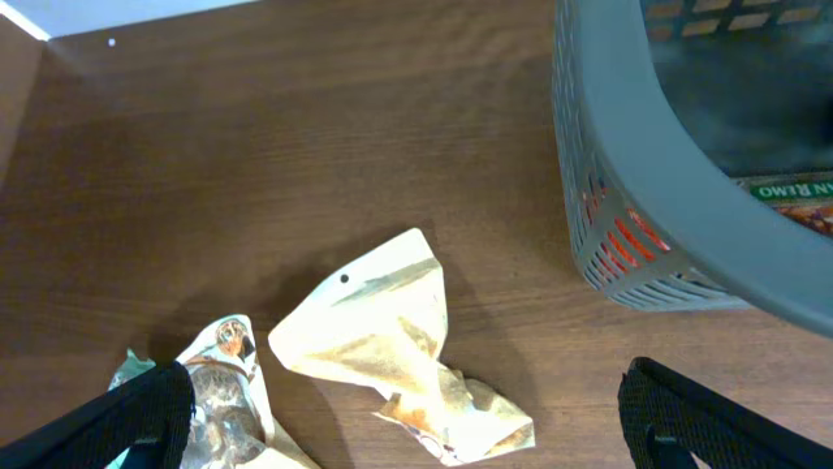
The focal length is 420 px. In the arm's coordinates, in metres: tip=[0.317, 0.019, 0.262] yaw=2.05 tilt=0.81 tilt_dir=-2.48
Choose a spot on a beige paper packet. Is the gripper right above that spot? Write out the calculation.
Beige paper packet: pixel (359, 336)
Spot straight below the gripper: (474, 383)
Offset right in the picture: about -0.089 m
Offset up in the picture: about 0.034 m
Picture right, in the arm's axes = (cos(yaw), sin(yaw)) = (cos(2.05), sin(2.05)) = (-0.461, 0.887)
Picture up, in the arm's axes = (-sin(yaw), cos(yaw)) = (-0.887, -0.461)
Move = offset right * picture right + offset up * picture up = -0.089 * (-0.461, 0.887) + 0.034 * (-0.887, -0.461) = (0.011, -0.095) m
New position = tip + move = (0.317, 0.019) + (0.011, -0.095) = (0.328, -0.076) m
Distance to move = sqrt(0.011^2 + (-0.095)^2) = 0.096 m
Lined up (within 0.02 m)? 0.096 >= 0.02, so no
